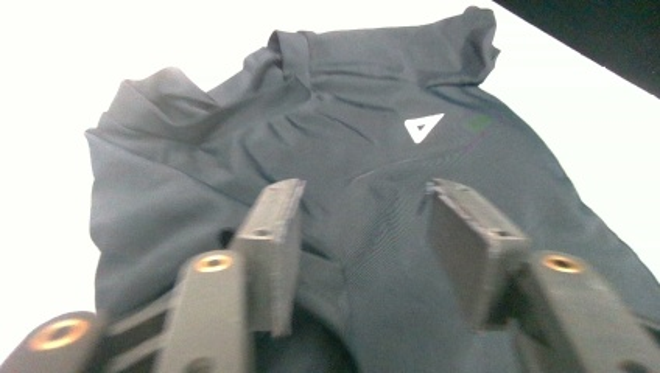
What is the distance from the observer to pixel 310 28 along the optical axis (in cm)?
28.4

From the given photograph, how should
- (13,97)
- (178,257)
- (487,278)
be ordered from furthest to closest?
1. (13,97)
2. (178,257)
3. (487,278)

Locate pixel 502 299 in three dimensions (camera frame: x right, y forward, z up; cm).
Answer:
(3.7, 7.3, -2.4)

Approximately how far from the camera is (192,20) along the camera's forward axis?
10.38 inches

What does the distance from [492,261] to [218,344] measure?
0.180 feet

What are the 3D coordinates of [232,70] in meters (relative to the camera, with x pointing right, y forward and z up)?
(-0.070, 0.241, 0.083)

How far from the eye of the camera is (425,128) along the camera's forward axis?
0.680 feet

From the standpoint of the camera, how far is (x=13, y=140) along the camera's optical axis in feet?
0.598

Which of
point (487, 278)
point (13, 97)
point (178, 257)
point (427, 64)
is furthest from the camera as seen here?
point (427, 64)

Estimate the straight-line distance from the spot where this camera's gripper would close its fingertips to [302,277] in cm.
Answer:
4.6

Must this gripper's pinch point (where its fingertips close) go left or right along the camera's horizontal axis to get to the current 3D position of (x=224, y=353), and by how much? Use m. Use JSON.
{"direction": "left", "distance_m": 0.024}

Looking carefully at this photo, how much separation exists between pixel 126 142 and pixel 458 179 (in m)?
0.180

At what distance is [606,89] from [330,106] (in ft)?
0.897

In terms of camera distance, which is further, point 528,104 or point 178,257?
point 528,104

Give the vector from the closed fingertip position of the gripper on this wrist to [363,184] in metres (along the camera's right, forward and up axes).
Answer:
(0.008, 0.071, 0.009)

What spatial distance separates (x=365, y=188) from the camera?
0.182 m

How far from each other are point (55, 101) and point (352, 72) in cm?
18.9

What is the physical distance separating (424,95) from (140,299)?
0.202m

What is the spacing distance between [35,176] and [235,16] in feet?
0.607

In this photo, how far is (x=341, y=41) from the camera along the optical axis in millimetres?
264

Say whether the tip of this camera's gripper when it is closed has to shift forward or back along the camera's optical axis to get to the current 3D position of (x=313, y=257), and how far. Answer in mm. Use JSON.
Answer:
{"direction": "forward", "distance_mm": 42}

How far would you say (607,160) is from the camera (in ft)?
0.837

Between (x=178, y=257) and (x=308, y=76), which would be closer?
(x=178, y=257)

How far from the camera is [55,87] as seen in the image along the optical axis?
0.206 metres

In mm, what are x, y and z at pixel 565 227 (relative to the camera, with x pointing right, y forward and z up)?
(132, 188, -23)

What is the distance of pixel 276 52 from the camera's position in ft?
0.784

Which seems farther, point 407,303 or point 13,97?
point 13,97
